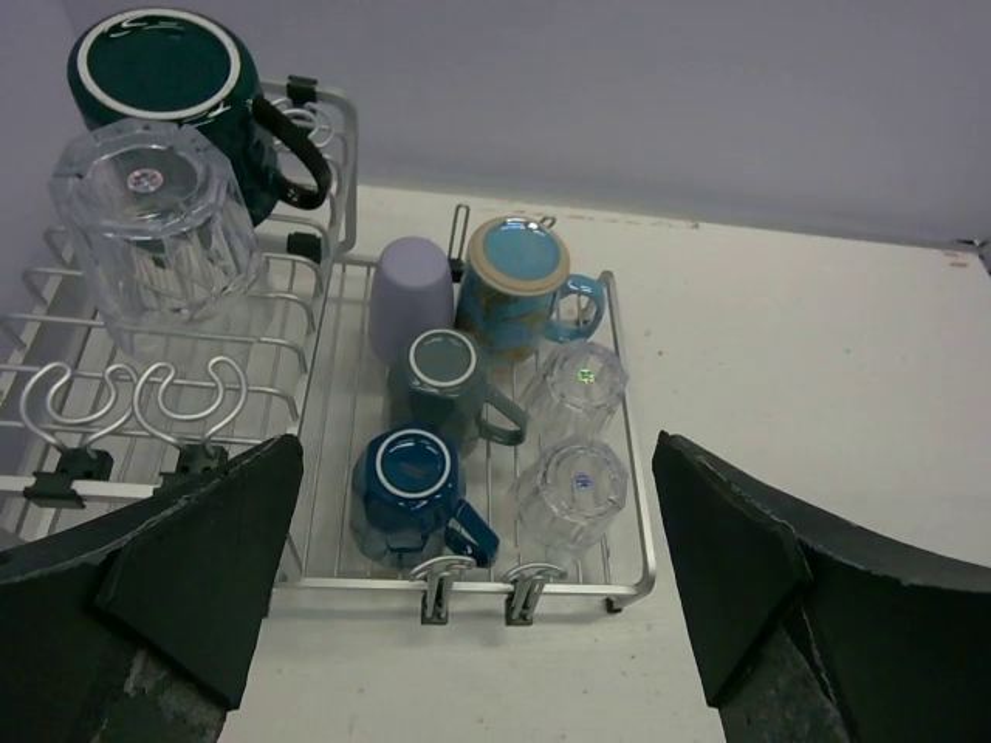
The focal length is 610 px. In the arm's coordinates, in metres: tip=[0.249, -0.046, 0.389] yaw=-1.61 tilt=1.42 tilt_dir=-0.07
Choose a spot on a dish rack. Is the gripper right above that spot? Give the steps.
Dish rack: pixel (321, 297)
Where the gripper would land: (401, 672)
Offset right in the picture: about -0.075 m
Offset up in the picture: about 0.183 m
Picture right, in the arm's axes = (cos(yaw), sin(yaw)) = (cos(-1.61), sin(-1.61)) = (-0.039, -0.999)
Picture up, in the arm's axes = (-sin(yaw), cos(yaw)) = (0.999, -0.039)
Move = offset right * picture right + offset up * picture up = -0.075 * (-0.039, -0.999) + 0.183 * (0.999, -0.039) = (0.186, 0.068) m
Target = tip + move = (0.249, -0.046) + (0.186, 0.068) = (0.435, 0.022) m
Distance to move = sqrt(0.186^2 + 0.068^2) = 0.198 m
Lined up (within 0.02 m)? 0.198 >= 0.02, so no
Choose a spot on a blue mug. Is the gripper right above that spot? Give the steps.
Blue mug: pixel (408, 479)
Where the gripper would land: (401, 672)
Offset right in the picture: about -0.012 m
Offset up in the picture: about 0.090 m
Picture right, in the arm's axes = (cos(yaw), sin(yaw)) = (cos(-1.61), sin(-1.61)) = (-0.039, -0.999)
Picture up, in the arm's axes = (-sin(yaw), cos(yaw)) = (0.999, -0.039)
Move = offset right * picture right + offset up * picture up = -0.012 * (-0.039, -0.999) + 0.090 * (0.999, -0.039) = (0.090, 0.008) m
Target = tip + move = (0.249, -0.046) + (0.090, 0.008) = (0.339, -0.038) m
Distance to move = sqrt(0.090^2 + 0.008^2) = 0.090 m
Lined up (within 0.02 m)? 0.090 >= 0.02, so no
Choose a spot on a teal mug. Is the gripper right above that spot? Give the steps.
Teal mug: pixel (152, 62)
Where the gripper would land: (401, 672)
Offset right in the picture: about -0.150 m
Offset up in the picture: about 0.214 m
Picture right, in the arm's axes = (cos(yaw), sin(yaw)) = (cos(-1.61), sin(-1.61)) = (-0.039, -0.999)
Picture up, in the arm's axes = (-sin(yaw), cos(yaw)) = (0.999, -0.039)
Move = offset right * picture right + offset up * picture up = -0.150 * (-0.039, -0.999) + 0.214 * (0.999, -0.039) = (0.220, 0.142) m
Target = tip + move = (0.249, -0.046) + (0.220, 0.142) = (0.469, 0.096) m
Distance to move = sqrt(0.220^2 + 0.142^2) = 0.262 m
Lined up (within 0.02 m)? 0.262 >= 0.02, so no
